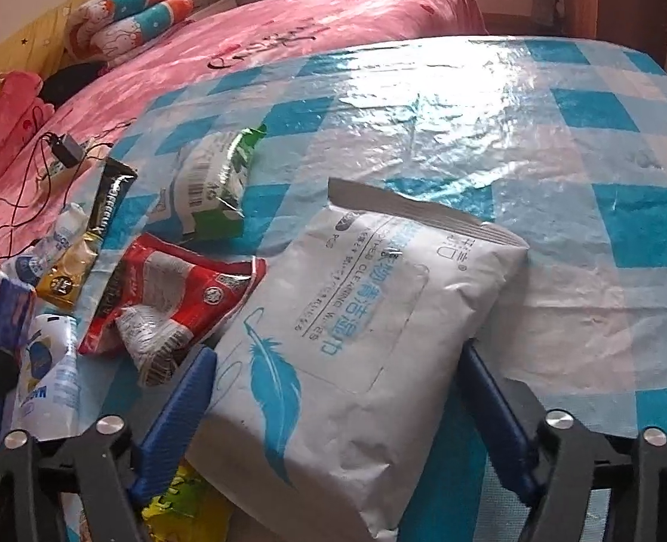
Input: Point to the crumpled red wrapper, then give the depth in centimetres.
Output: (175, 287), 15.0 centimeters
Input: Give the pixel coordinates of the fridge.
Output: The camera can't see the fridge from here.
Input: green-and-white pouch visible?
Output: Yes.
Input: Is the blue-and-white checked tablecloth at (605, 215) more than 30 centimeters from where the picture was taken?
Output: No.
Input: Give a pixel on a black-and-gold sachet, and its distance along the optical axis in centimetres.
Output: (98, 227), 23.3 centimeters
